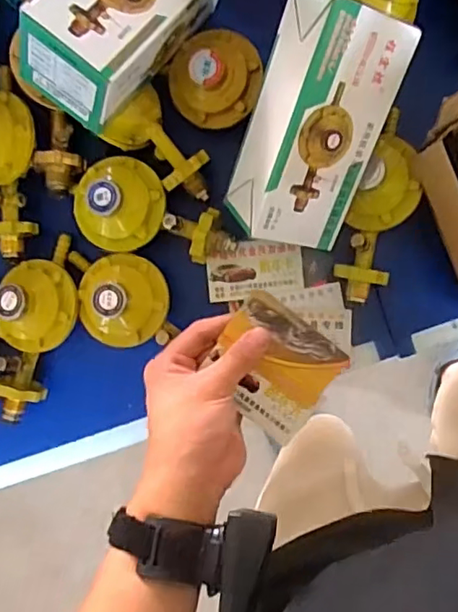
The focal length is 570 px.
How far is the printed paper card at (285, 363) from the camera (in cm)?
42.1
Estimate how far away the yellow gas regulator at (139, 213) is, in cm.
50.9
